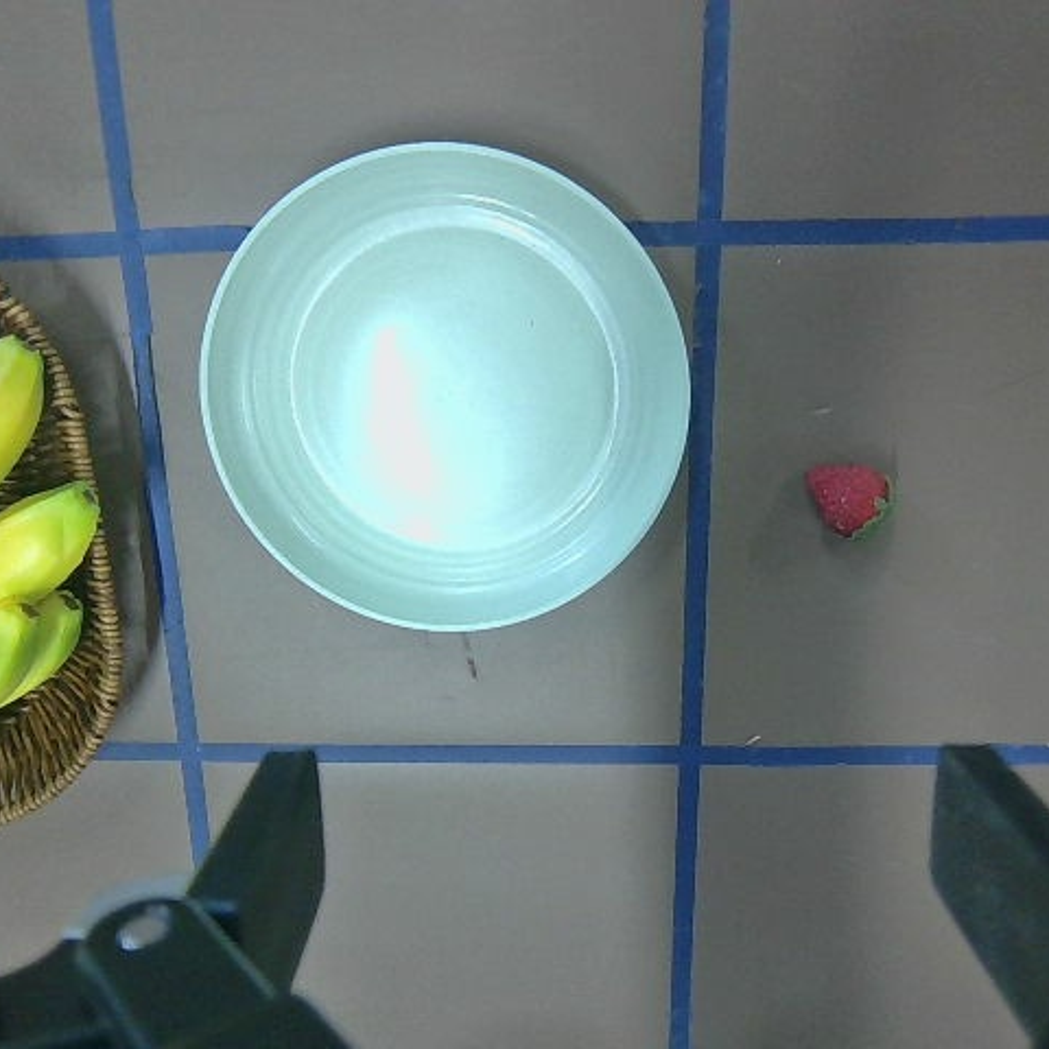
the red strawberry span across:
30 mm
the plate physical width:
196 mm
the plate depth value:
430 mm
